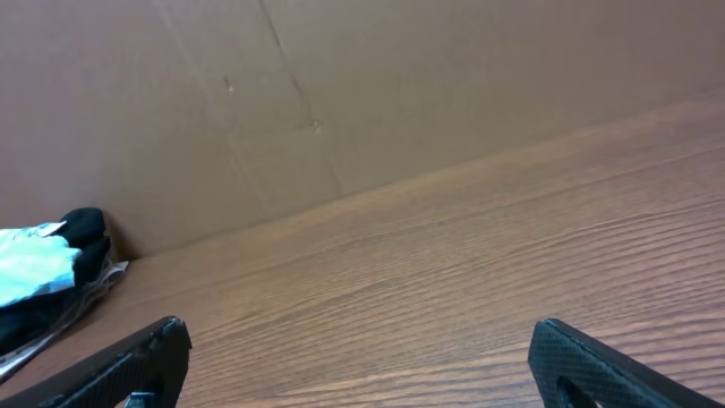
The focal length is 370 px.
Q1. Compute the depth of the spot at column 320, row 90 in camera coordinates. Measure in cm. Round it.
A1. About 57cm.

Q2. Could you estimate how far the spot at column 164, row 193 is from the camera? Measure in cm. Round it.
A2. Roughly 66cm from the viewpoint.

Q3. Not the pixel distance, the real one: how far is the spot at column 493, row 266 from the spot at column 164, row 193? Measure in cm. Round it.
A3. 57cm or so.

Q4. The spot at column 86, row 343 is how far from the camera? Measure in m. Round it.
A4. Roughly 0.51m from the viewpoint.

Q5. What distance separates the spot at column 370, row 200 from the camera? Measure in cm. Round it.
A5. About 61cm.

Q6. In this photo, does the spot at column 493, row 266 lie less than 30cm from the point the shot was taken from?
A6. No

